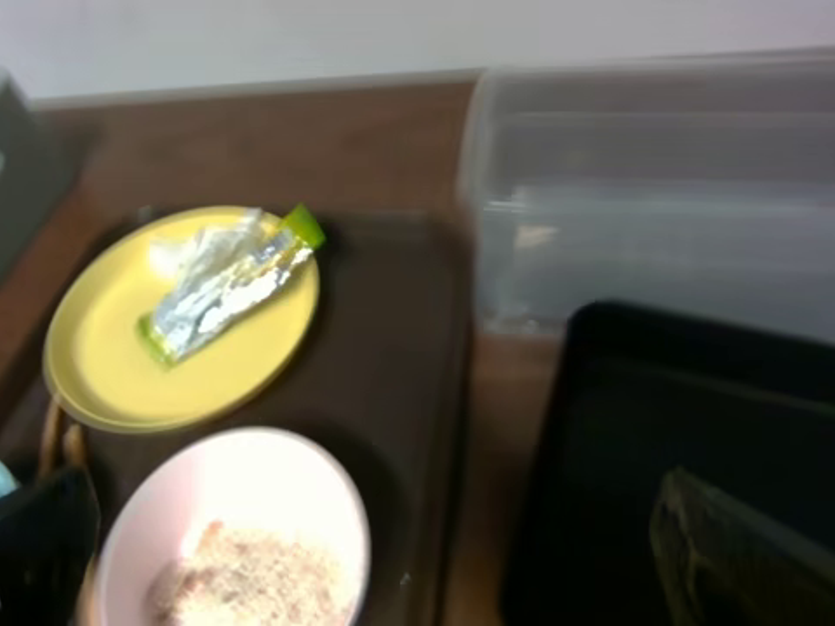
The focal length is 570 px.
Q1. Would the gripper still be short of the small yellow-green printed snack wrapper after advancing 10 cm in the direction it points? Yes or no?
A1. Yes

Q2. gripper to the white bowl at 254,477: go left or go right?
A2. left

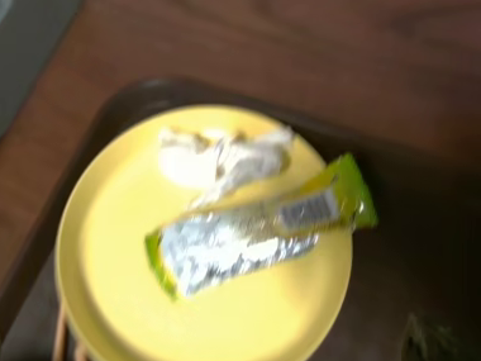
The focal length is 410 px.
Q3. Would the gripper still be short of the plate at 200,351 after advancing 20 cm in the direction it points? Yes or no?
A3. No

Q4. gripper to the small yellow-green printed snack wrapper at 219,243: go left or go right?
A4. right

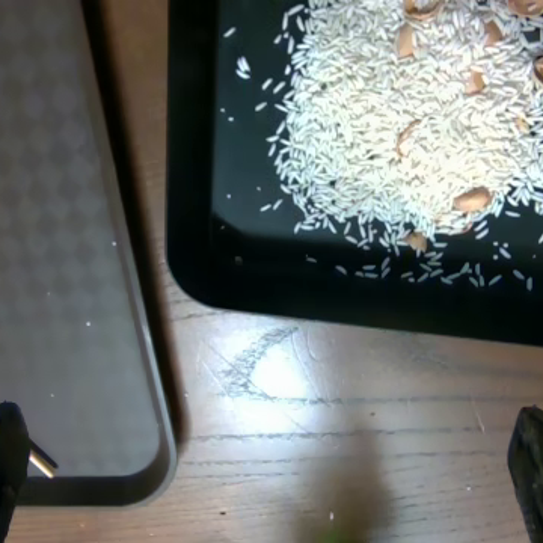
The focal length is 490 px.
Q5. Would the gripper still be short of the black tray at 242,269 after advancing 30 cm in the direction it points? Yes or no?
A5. No

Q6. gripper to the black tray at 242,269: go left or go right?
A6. left

